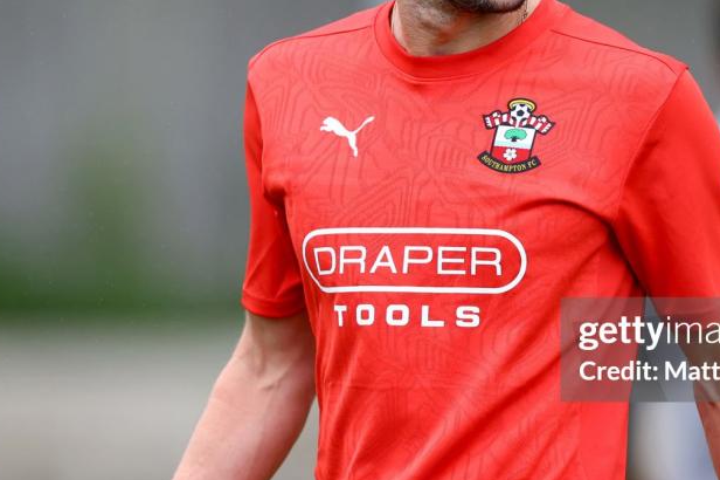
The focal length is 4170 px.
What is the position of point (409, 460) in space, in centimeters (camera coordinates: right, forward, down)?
(7, 579, 31)

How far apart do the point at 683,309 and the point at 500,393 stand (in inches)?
11.4

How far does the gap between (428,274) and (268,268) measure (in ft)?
2.20

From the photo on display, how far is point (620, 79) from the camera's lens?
581 cm

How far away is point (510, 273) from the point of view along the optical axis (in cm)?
572

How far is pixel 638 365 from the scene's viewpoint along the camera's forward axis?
6670 millimetres

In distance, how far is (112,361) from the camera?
21.2 m

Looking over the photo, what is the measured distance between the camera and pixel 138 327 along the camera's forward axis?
2431cm

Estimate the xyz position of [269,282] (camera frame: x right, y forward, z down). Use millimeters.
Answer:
(-140, 6430, 66)

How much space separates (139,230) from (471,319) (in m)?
22.5

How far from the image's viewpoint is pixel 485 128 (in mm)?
5864

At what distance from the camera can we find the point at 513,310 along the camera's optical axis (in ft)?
18.7

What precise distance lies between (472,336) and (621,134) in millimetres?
345

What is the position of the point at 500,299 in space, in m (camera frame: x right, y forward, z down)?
(0.19, 5.72, 0.08)

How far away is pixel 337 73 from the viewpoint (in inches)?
246

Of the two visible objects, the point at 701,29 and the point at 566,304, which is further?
the point at 701,29

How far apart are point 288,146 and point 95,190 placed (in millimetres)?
23068

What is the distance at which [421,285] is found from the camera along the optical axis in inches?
228

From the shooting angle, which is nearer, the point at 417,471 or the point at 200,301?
the point at 417,471

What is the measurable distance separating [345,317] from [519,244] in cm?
32
